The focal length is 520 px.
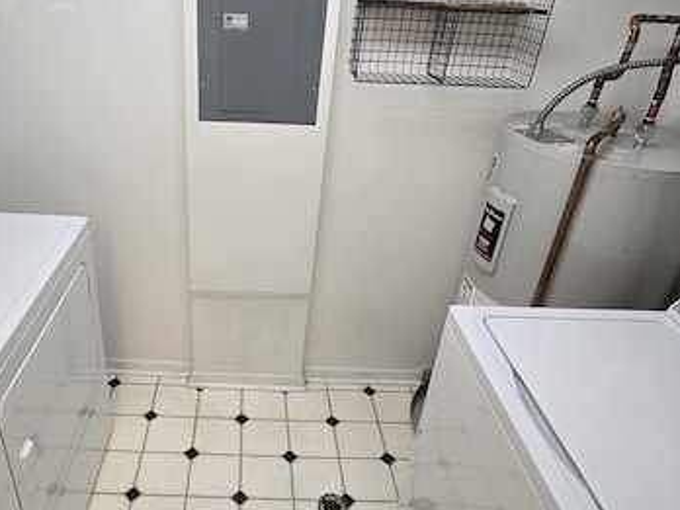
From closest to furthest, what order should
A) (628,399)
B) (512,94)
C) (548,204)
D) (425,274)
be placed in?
(628,399) < (548,204) < (512,94) < (425,274)

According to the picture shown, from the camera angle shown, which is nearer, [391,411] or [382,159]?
[382,159]

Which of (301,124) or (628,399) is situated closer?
(628,399)

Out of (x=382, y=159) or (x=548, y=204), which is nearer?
(x=548, y=204)

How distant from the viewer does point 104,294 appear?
2.12 meters

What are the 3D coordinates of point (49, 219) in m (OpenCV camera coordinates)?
(-0.93, -0.11, 1.53)

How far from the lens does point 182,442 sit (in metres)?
2.09

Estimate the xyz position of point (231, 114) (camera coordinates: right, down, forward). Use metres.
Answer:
(-0.38, -0.49, 1.75)

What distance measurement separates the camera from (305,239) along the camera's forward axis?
2.05 metres

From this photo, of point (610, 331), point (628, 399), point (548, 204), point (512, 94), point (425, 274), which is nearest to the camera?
point (628, 399)

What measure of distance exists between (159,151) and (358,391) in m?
1.42

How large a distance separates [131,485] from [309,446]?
0.72 metres

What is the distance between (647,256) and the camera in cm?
161

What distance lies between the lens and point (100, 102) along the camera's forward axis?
5.67ft

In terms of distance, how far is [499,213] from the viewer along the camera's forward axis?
178 centimetres

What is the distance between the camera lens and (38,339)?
1.23 metres

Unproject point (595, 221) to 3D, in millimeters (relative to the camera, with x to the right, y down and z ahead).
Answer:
(670, -97, 1583)

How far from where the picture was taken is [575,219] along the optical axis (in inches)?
63.1

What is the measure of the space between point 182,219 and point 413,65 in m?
1.02

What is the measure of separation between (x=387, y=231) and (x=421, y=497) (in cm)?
98

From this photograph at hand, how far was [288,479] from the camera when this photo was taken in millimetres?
2044

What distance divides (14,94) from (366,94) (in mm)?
1260

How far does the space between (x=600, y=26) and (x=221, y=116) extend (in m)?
1.29
